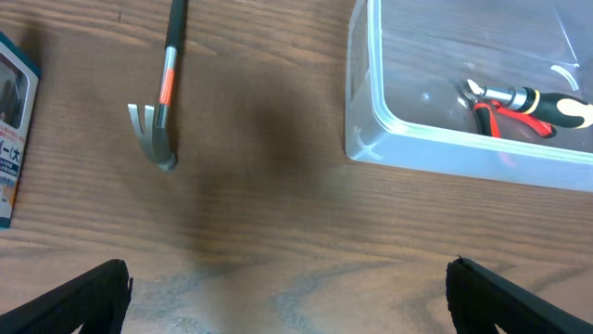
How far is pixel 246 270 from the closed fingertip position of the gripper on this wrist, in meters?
0.153

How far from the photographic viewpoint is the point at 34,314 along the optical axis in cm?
6.1

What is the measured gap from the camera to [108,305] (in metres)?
0.081

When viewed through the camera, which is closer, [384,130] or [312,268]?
[384,130]

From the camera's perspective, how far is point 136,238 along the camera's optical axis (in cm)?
22.9

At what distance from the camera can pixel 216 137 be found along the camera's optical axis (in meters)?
0.262

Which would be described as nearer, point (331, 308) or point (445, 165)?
point (331, 308)

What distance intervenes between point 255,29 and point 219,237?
0.672 feet

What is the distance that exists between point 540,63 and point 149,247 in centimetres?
46.1

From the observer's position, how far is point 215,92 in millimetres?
274

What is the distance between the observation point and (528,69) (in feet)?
1.144

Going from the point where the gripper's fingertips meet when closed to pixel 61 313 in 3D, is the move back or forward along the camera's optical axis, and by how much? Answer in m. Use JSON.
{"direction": "back", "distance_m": 0.031}

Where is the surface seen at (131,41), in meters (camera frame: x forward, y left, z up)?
(0.275, 0.154, 0.116)

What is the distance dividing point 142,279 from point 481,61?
1.314 ft

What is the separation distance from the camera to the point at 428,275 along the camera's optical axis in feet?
0.848

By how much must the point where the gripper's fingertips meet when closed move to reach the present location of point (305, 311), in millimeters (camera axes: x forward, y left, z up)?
(139, -6, -79)

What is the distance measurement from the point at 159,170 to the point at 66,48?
0.463 feet

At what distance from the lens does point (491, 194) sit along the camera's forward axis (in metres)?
0.292

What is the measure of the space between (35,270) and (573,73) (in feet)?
1.868

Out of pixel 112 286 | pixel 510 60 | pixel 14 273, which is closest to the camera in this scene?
pixel 112 286

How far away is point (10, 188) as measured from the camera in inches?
8.55

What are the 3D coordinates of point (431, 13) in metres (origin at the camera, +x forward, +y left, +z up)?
(0.348, -0.155, 0.179)

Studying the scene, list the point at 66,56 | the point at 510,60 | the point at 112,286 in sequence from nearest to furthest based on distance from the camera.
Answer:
the point at 112,286 < the point at 66,56 < the point at 510,60

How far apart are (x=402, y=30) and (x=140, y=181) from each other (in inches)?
12.10

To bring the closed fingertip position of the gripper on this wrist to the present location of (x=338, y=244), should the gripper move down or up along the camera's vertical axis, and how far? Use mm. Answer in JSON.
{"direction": "down", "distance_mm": 31}

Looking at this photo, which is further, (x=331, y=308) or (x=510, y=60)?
(x=510, y=60)

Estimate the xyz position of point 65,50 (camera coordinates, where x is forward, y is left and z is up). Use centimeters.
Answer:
(26.1, 20.5, 10.2)
